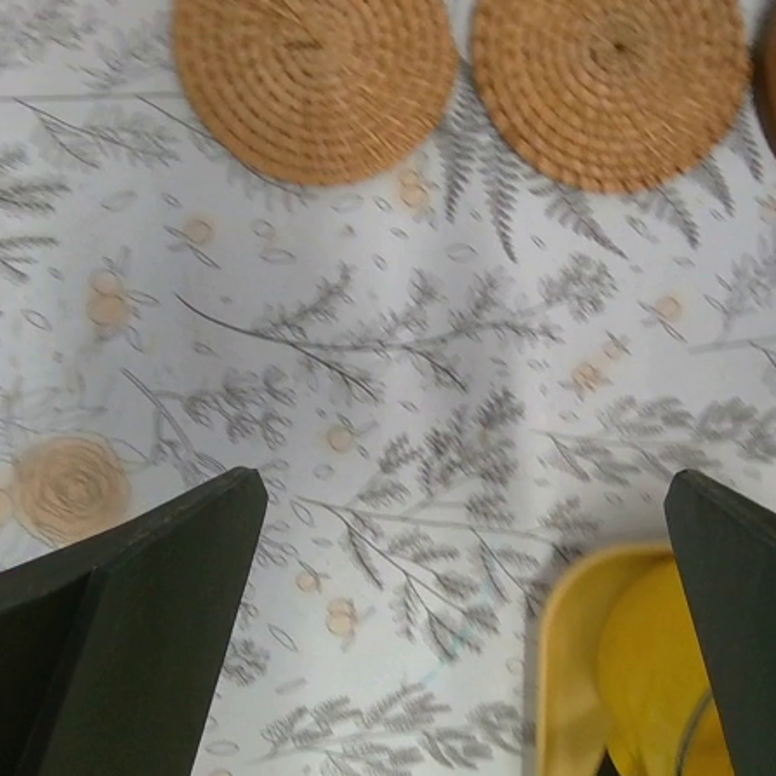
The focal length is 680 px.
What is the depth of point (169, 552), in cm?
10.5
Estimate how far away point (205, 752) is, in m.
0.248
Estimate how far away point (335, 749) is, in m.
0.254
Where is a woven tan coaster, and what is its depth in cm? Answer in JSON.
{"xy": [320, 75], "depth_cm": 23.7}
